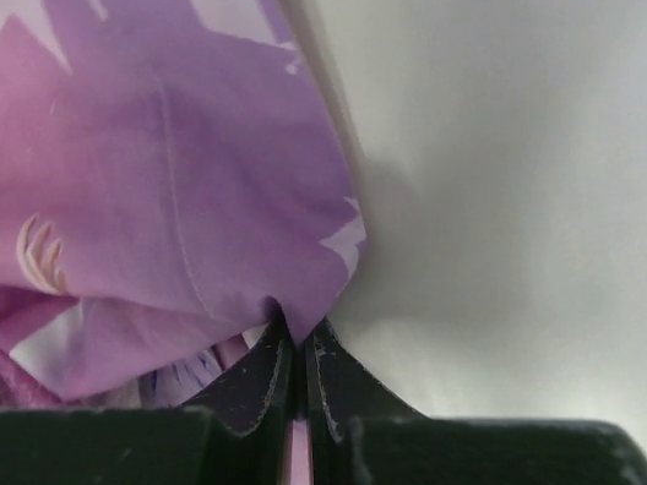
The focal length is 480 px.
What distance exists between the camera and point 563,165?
0.09 m

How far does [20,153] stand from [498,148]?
0.13m

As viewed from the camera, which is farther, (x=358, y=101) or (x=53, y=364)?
(x=53, y=364)

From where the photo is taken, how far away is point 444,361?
0.13m

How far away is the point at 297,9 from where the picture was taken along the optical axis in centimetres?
10.1

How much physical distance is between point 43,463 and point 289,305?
0.09 metres

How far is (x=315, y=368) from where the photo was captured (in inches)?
3.71

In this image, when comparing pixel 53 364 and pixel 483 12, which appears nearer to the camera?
pixel 483 12

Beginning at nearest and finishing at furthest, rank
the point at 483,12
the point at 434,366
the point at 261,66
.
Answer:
the point at 483,12 → the point at 261,66 → the point at 434,366

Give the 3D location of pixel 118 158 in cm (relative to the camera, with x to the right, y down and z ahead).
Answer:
(-5.5, -2.3, 12.8)

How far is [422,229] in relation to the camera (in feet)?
0.37

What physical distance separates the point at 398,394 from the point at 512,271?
2.28 inches

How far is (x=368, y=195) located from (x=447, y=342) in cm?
4.5

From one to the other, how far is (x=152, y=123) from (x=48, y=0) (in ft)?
0.13

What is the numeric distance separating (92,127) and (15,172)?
0.116 ft

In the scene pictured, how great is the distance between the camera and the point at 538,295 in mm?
108

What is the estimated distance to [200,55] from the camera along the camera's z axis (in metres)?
0.11

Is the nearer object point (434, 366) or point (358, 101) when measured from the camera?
point (358, 101)

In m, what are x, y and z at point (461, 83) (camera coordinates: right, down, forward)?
(0.027, -0.031, 0.094)

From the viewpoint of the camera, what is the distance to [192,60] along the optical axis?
0.11 metres

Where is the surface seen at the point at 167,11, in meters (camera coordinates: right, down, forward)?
(-0.036, -0.054, 0.110)

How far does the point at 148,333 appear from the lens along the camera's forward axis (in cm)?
14.0

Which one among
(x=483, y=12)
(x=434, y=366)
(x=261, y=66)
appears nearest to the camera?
(x=483, y=12)
